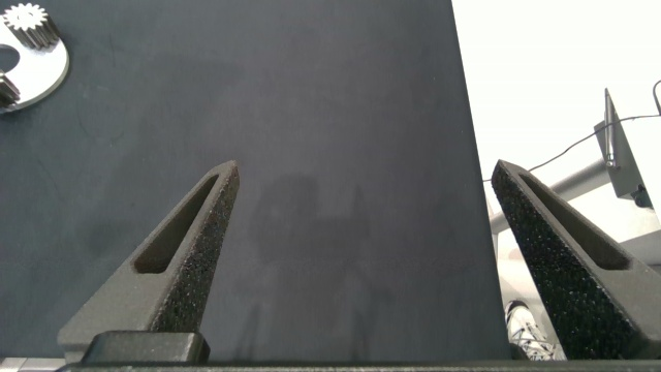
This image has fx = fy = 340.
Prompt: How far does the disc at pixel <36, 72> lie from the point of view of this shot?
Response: 37.7 cm

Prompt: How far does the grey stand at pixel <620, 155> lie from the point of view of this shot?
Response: 60.7 cm

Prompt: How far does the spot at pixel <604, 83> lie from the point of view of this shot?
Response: 63.1 cm

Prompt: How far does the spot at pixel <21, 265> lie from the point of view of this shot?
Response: 30.5 cm

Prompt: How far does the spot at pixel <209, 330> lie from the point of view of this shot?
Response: 31.2 cm

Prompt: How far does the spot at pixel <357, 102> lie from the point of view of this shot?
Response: 45.3 cm

